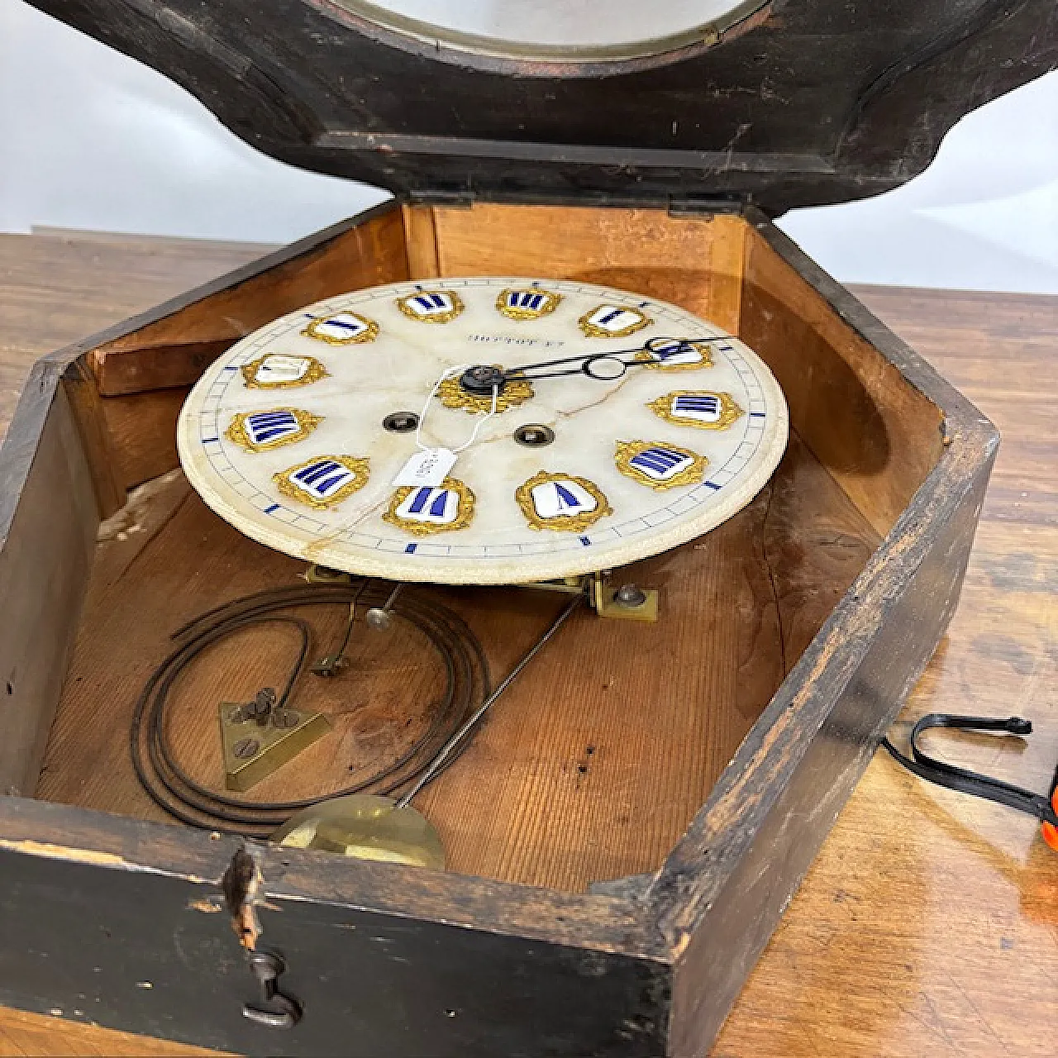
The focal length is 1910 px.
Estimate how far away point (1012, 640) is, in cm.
75.0
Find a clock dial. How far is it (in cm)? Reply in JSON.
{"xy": [495, 408], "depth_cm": 75.4}
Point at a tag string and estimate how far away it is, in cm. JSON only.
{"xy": [434, 393], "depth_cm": 76.4}
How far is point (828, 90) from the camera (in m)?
0.84
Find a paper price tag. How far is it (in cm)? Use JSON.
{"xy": [426, 468], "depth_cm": 71.2}
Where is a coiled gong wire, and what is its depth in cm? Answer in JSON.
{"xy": [276, 611], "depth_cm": 76.2}
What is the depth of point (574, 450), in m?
0.72
